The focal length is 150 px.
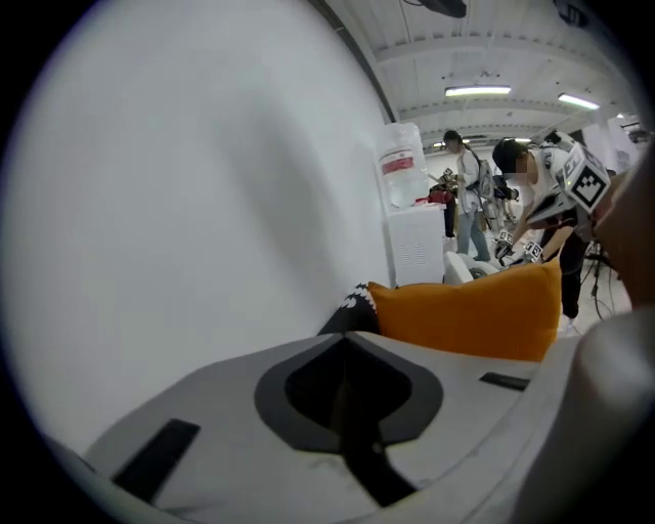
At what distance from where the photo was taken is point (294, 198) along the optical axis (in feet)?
0.901

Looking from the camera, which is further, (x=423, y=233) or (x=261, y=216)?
(x=423, y=233)

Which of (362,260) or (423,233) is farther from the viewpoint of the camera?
(423,233)

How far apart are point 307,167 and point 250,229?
0.667 ft

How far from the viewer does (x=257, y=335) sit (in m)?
0.199

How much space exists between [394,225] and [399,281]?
33.3cm

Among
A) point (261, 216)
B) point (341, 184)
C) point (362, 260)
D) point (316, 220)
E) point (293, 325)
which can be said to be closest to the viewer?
point (261, 216)

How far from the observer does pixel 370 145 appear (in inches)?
29.33

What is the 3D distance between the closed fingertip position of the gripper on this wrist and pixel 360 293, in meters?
0.357

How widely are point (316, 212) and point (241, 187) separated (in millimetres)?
173

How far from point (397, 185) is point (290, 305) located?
0.779 m

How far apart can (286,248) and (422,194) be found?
0.766 m

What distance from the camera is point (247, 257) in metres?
0.196

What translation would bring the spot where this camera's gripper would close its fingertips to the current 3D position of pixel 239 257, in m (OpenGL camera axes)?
(-0.133, 0.057, -0.077)

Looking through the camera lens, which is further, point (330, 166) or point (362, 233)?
point (362, 233)

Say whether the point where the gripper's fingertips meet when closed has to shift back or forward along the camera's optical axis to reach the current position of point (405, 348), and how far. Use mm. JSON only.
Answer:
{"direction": "back", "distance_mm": 31}

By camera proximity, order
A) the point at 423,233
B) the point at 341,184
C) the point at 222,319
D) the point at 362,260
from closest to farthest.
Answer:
the point at 222,319 → the point at 341,184 → the point at 362,260 → the point at 423,233

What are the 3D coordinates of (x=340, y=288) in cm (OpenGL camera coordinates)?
(1.6, -7.4, -40.4)

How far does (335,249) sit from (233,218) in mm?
252

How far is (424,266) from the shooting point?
0.769m

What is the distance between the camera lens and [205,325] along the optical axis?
0.141 metres

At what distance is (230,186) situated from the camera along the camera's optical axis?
172 mm

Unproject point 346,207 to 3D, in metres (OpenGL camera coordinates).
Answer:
(0.037, 0.161, -0.456)

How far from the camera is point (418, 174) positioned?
0.657 m

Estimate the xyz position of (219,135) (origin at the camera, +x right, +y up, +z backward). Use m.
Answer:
(-0.155, 0.169, -0.146)

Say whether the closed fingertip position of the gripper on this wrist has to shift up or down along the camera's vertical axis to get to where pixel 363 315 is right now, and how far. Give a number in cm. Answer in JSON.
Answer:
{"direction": "down", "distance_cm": 9.8}

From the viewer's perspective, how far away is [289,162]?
26.1cm
